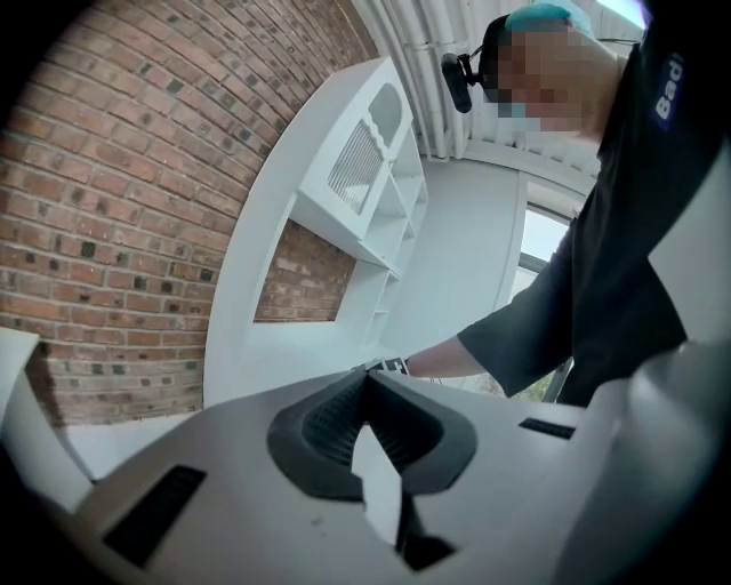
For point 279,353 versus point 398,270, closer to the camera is point 279,353.
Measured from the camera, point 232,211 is 45.2 cm away.
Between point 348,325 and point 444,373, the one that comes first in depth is point 444,373.
